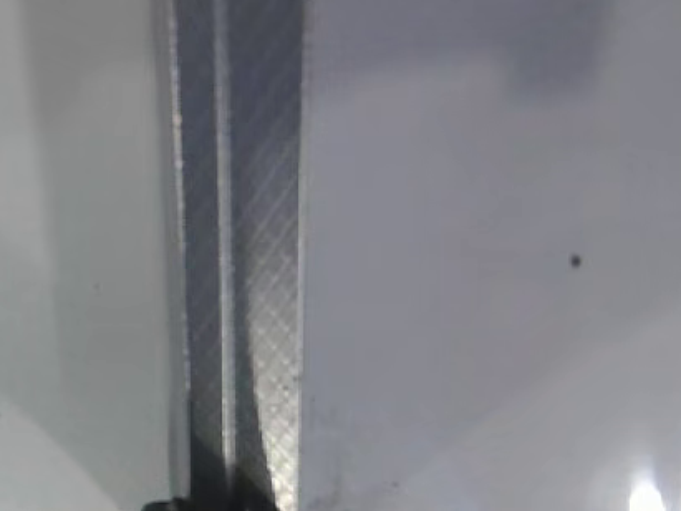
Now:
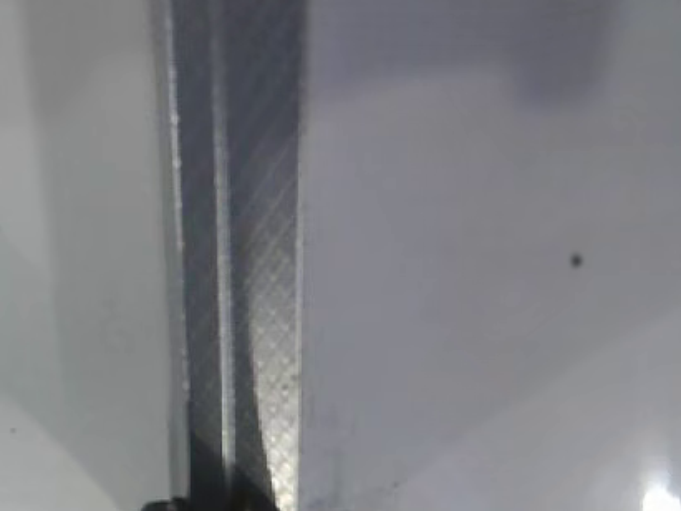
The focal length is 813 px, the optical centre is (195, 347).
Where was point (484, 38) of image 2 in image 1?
[485, 40]
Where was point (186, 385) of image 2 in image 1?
[186, 386]
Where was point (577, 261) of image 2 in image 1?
[575, 261]
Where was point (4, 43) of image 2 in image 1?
[4, 42]
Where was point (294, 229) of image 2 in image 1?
[294, 230]
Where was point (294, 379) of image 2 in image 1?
[294, 379]
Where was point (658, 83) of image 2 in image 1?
[657, 85]
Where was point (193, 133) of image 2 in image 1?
[194, 133]
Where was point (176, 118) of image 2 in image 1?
[179, 119]
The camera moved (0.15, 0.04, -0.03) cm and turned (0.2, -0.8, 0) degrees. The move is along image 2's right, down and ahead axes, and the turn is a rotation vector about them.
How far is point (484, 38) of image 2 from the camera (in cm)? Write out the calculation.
Match in image 1: (485, 40)
Lens distortion: small
Without the rotation = (485, 40) rotated by (-0.2, 0.8, 0) degrees = (497, 42)
Parallax in x = 497 - 484 = 13 px
Pixels from centre = 497 - 195 = 302 px
Depth = (focal length * move right - pixels from centre * move ahead) / parallax = (813 * 0.15 - 302 * (-0.03)) / 13 = (121.95 - (-9.06)) / 13 = 131.01 / 13 = 10.1 cm
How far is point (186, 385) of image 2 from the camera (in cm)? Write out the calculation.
Match in image 1: (186, 386)
Lens distortion: small
Without the rotation = (186, 386) rotated by (-0.2, 0.8, 0) degrees = (197, 389)
Parallax in x = 197 - 186 = 11 px
Pixels from centre = 197 - 195 = 2 px
Depth = (focal length * move right - pixels from centre * move ahead) / parallax = (813 * 0.15 - 2 * (-0.03)) / 11 = (121.95 - (-0.06)) / 11 = 122.01 / 11 = 11.1 cm
